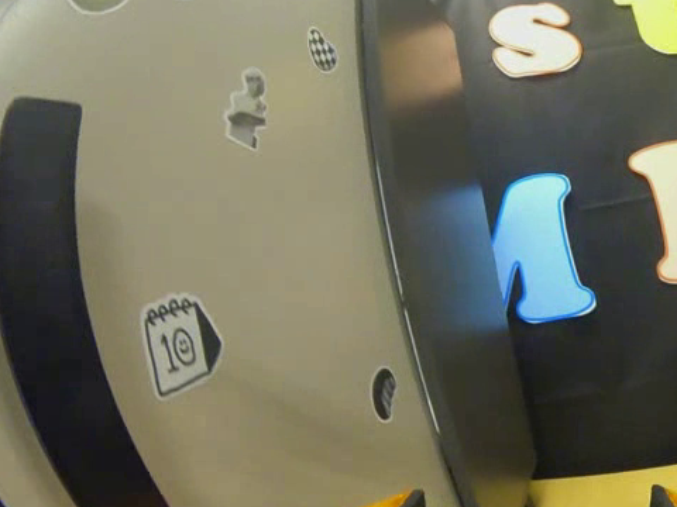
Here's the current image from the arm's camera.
### Need depth of point x=315, y=134 from the camera.
0.315 metres

### Farther one, the cabinet door @ x=237, y=261 or point x=251, y=475?
The cabinet door @ x=237, y=261

### The cabinet door @ x=237, y=261 from point x=470, y=311, distance?
0.321 metres

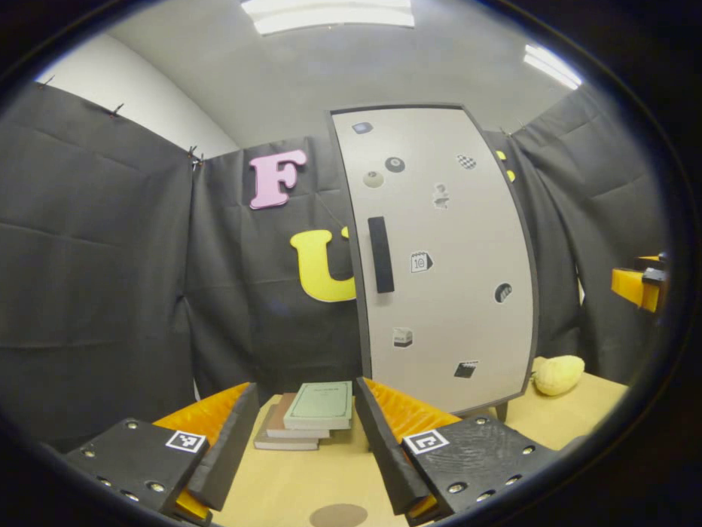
### Need depth of the tall pale cabinet @ x=444, y=254 from the camera.
0.436 metres

### Farther one, point x=349, y=436 or the dark vertical handle @ x=380, y=255?
Point x=349, y=436

### The tall pale cabinet @ x=444, y=254 from the dark vertical handle @ x=380, y=255, distance?
0.125 metres

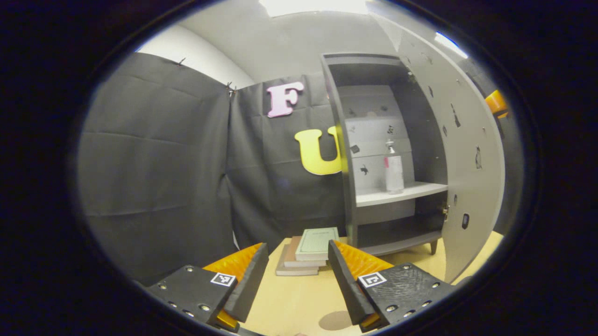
### Need depth of the bottle @ x=394, y=172 from the camera.
0.429 metres

### Farther one, the cabinet @ x=369, y=154 or point x=212, y=164?
Point x=212, y=164

### The bottle @ x=394, y=172 from the cabinet @ x=369, y=154, distance?
0.263 metres

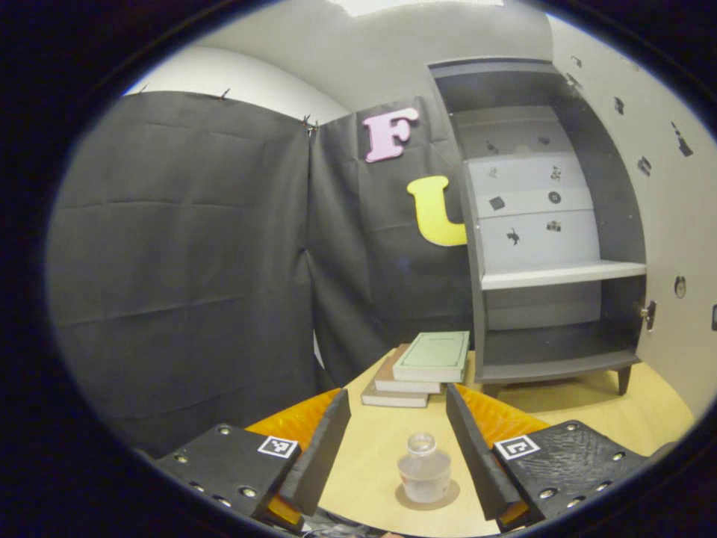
### Need depth of the pale shelf @ x=562, y=274 from the camera.
0.309 metres

### Farther one, point x=491, y=332 or point x=390, y=348?
Point x=390, y=348

### Point x=511, y=153 from the pale shelf @ x=562, y=274, distance?
0.509 metres

